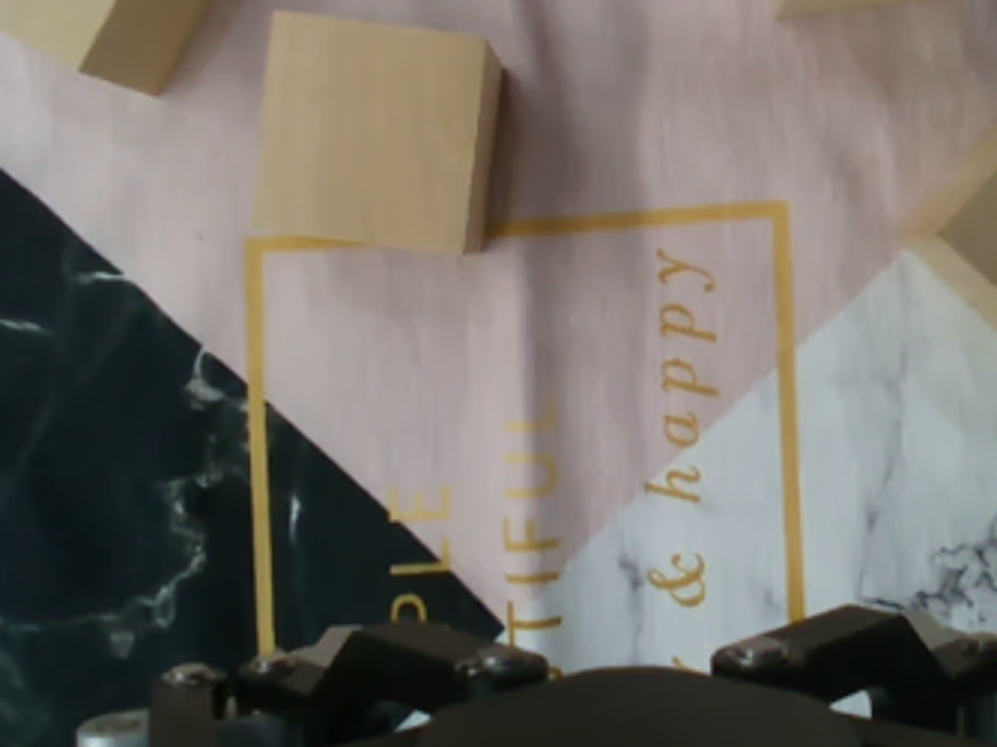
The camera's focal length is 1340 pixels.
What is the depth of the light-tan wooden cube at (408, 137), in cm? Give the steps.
Actual size ≈ 6.2 cm
Edge pixels: (263, 122), (492, 146)
Size in the image = √((492 − 263)² + (146 − 122)²) = 230 px
Depth = focal length × actual size / size in the image = 1340 × 6.2 / 230 = 36.1 cm
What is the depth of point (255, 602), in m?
0.422
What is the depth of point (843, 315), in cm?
42.6
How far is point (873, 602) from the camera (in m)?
0.426
